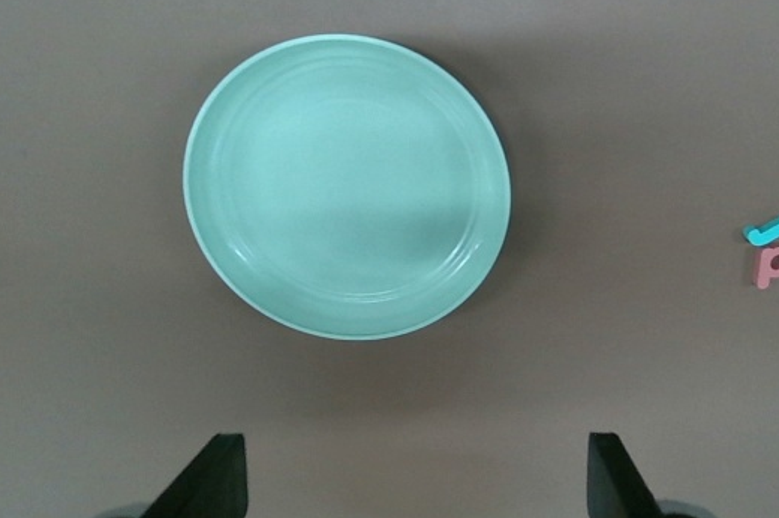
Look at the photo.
Which way, left or right, is the correct direction to pan the camera to centre the pink letter? -> right
In photo terms, if a rope tied to the pink letter is pulled leftwards, does the pink letter move away from the centre or toward the centre? -> toward the centre
